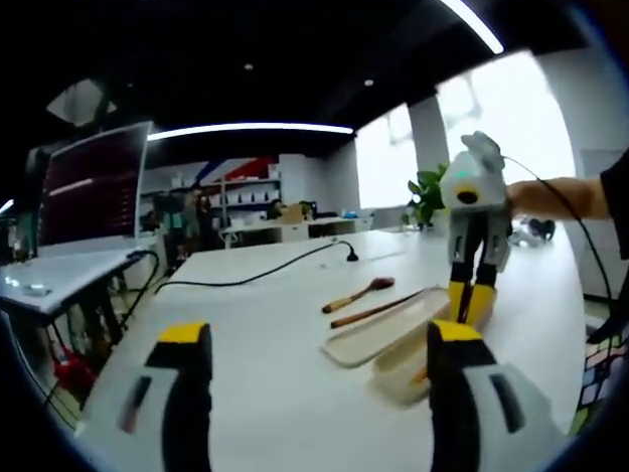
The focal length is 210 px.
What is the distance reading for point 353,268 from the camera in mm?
533

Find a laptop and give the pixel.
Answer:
[94,185]

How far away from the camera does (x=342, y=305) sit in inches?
12.44

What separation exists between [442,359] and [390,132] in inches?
149.03

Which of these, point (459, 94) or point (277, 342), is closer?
point (277, 342)

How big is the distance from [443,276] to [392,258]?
211 mm

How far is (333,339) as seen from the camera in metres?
0.23

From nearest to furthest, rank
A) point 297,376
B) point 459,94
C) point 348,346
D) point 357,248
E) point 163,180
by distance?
point 297,376 → point 348,346 → point 357,248 → point 459,94 → point 163,180

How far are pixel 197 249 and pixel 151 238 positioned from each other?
0.91 metres

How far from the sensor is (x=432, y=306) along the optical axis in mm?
268

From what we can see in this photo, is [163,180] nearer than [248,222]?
No

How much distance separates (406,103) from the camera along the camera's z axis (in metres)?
2.62

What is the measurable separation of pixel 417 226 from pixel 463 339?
1418 millimetres

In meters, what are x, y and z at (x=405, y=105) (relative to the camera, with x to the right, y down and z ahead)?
(1.428, -2.084, 2.662)

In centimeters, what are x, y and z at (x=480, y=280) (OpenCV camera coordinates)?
(17.0, 4.6, 16.3)

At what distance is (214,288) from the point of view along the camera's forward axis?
1.404ft

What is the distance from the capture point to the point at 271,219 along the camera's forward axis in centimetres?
323.4

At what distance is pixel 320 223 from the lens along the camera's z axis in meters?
3.29
